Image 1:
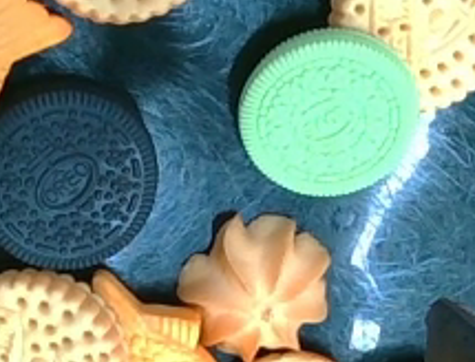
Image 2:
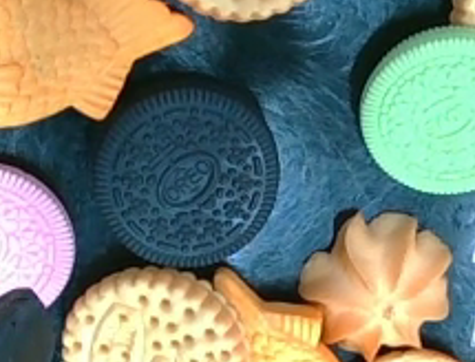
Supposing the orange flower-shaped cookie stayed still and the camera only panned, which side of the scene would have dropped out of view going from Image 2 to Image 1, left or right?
left
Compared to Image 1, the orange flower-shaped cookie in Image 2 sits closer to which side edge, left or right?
right
